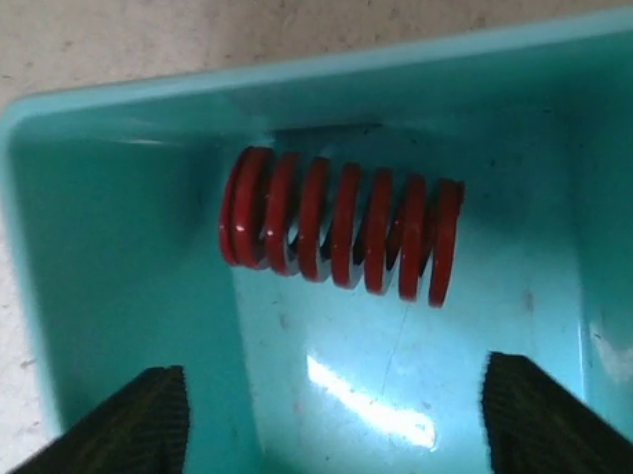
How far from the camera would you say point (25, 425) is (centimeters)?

17.2 centimeters.

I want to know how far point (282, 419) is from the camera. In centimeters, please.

15.6 centimeters.

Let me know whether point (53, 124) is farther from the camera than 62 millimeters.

Yep.

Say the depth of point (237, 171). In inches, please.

4.9 inches.

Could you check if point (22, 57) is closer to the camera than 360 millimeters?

Yep.

